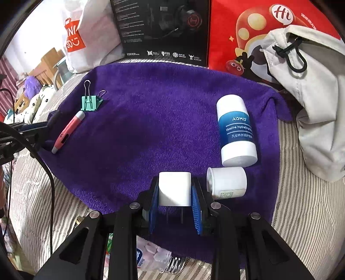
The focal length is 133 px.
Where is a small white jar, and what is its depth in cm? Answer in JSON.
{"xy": [226, 182], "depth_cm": 10.0}
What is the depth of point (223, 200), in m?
0.116
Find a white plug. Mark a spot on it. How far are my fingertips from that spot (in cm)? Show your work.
Where the fingertips would meet: pixel (176, 183), depth ≈ 12.9 cm
White plug: pixel (174, 188), depth ≈ 10.1 cm
Ahead = object depth - fingertip depth = 10.1 - 12.9 = -2.8 cm
Right of the fingertips ≈ -0.2 cm
Down from the fingertips ≈ -0.4 cm
Distance = √(ahead² + right² + down²) = √((-2.8)² + (-0.2)² + (-0.4)²) = 2.8 cm
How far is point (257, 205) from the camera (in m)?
0.096
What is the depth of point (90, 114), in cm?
18.6
